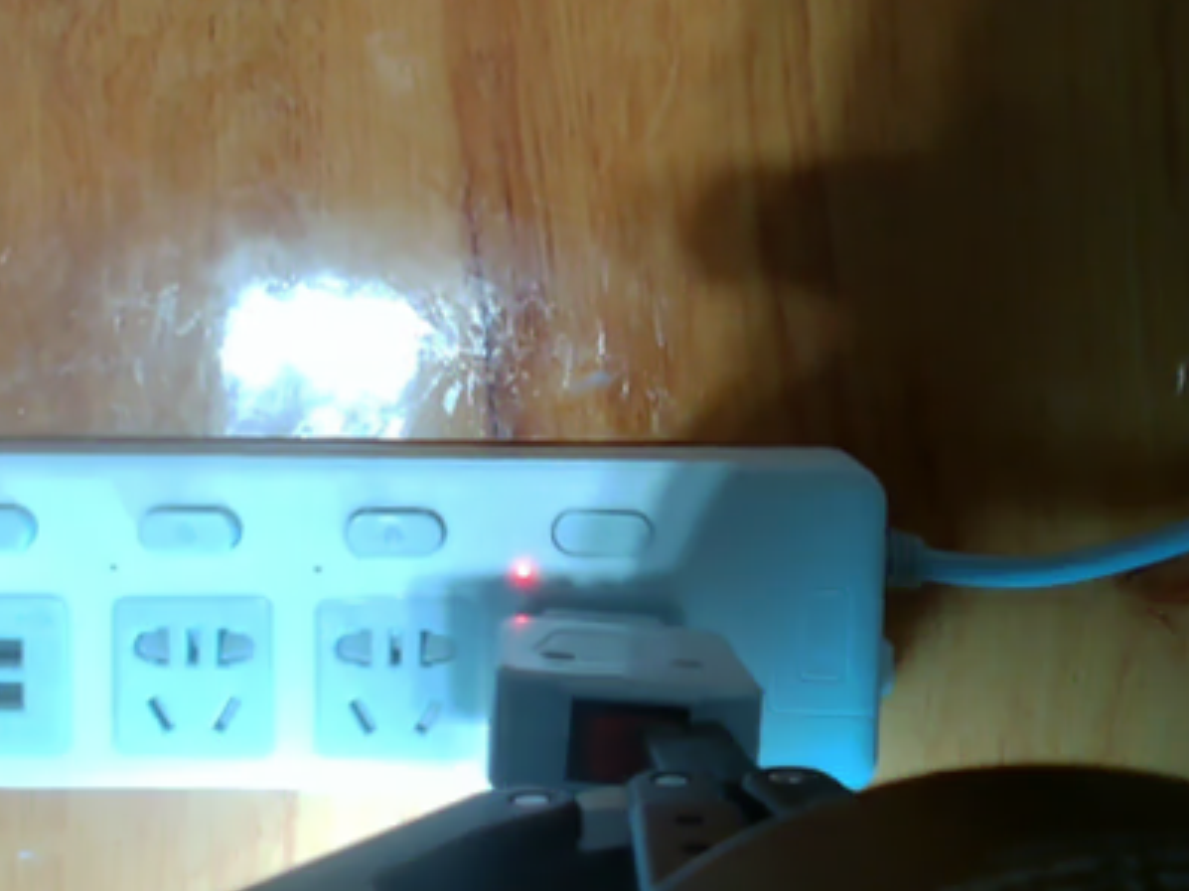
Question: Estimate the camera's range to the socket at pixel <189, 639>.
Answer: 27.6 cm

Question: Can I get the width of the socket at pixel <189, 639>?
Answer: 3.2 cm

